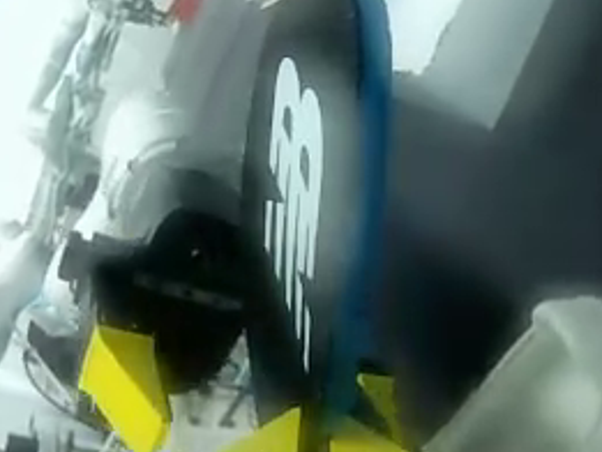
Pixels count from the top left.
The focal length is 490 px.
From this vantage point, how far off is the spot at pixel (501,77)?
It's about 41.2cm away.
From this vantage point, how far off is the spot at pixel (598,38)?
It's about 33.9cm away.
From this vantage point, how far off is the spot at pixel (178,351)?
It's about 21.0cm away.
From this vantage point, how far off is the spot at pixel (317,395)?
It's about 10.1cm away.
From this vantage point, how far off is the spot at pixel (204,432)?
It's about 272.6cm away.
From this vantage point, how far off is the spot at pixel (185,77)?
It's about 247.7cm away.
